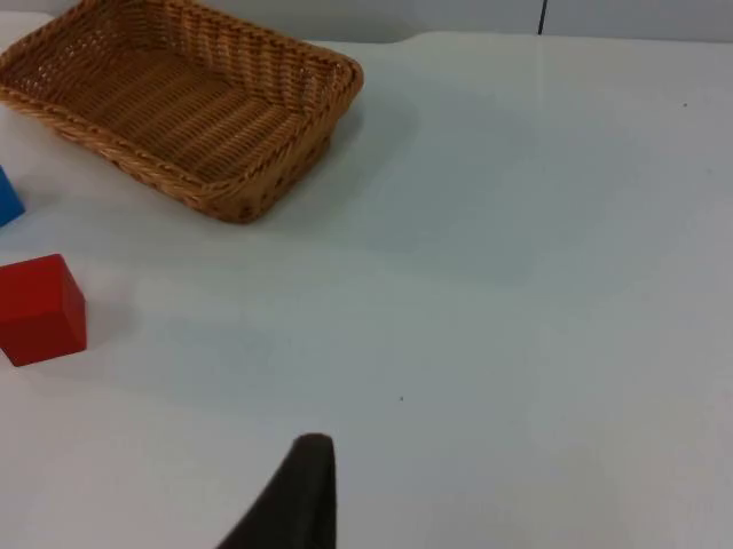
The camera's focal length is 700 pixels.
Operator: The spot at pixel (176, 498) is how far from the camera, in m? Just the number.
Robot: 0.40
Operator: I'd like to know the distance between the spot at pixel (28, 526) and the spot at pixel (528, 381). Report lengths in m. Just the number.
Robot: 0.31
Operator: What distance is the spot at pixel (181, 294) from the camera at, in m? Just the number.
Robot: 0.51
Operator: From the spot at pixel (179, 65), how far is the spot at pixel (176, 498), in m? Just the number.
Robot: 0.45
Operator: Need to know the nearer one: the spot at pixel (28, 526) or the spot at pixel (179, 65).
Robot: spot at pixel (28, 526)
